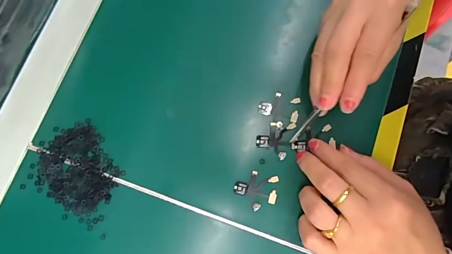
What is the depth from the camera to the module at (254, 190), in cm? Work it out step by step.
Edge pixels: (233, 190), (276, 190)
Physical span across the line of sight ~ 3.6 cm
Span in the image = 276 - 233 = 43 px
Focal length ~ 310 px
Depth = focal length * physical span / span in the image = 310 * 3.6 / 43 = 26.0 cm
